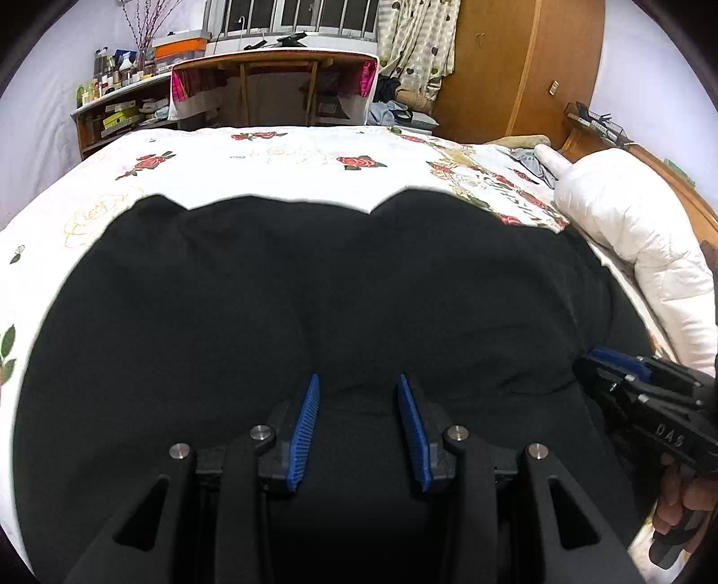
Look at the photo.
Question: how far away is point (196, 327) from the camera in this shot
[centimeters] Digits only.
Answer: 12.7

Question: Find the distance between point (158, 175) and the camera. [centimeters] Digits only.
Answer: 39.6

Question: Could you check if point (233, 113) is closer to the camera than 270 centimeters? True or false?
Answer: true

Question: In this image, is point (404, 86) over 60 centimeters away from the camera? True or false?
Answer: true

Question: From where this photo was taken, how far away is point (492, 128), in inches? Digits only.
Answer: 39.2

